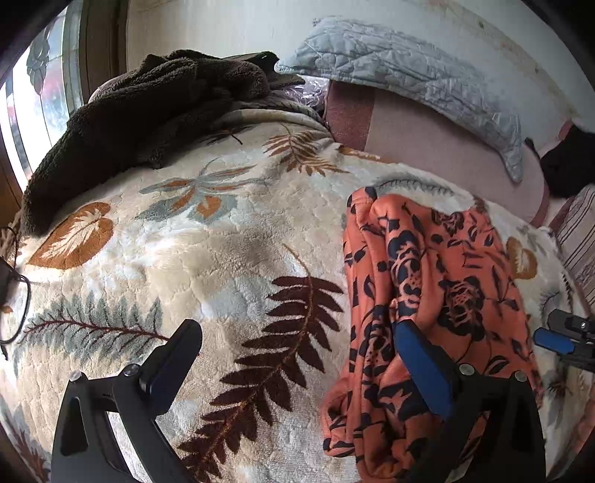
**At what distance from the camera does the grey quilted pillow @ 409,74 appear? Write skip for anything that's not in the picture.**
28 centimeters

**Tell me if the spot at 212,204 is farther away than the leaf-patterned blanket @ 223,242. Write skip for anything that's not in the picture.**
yep

